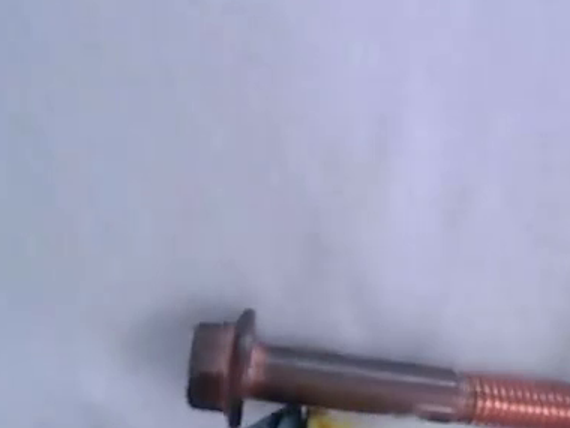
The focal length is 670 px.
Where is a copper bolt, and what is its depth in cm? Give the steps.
Position in the image: (360, 379)
Opposite edges: (189, 366), (553, 379)
Apparent size = sqrt((553 - 189)^2 + (379 - 366)^2) = 364 px
Actual size: about 6.7 cm
Depth = focal length * actual size / apparent size = 670 * 6.7 / 364 = 12.3 cm
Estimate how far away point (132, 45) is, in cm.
11.0
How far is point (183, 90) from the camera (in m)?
0.112
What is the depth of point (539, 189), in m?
0.117
